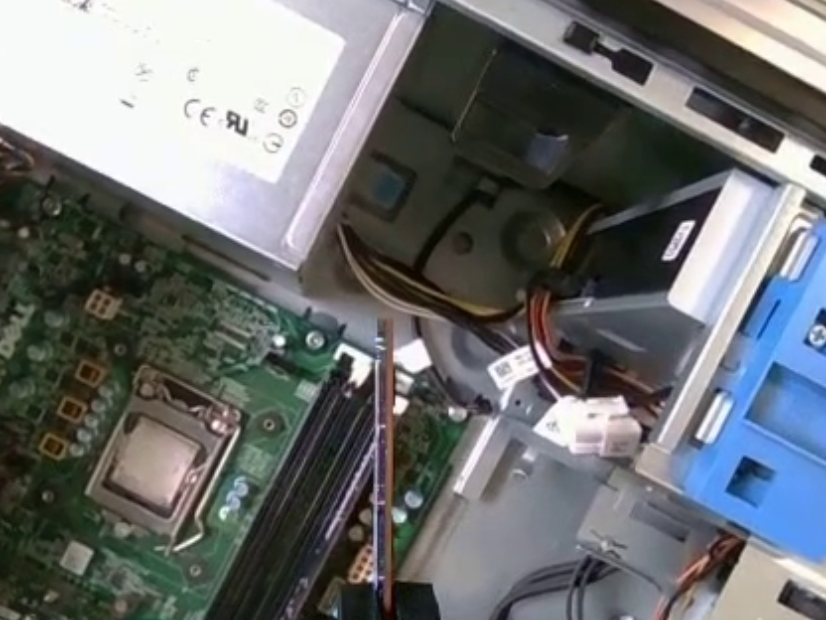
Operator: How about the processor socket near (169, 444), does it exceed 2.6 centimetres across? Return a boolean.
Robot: true
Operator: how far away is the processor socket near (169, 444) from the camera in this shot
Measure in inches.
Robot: 13.8 inches
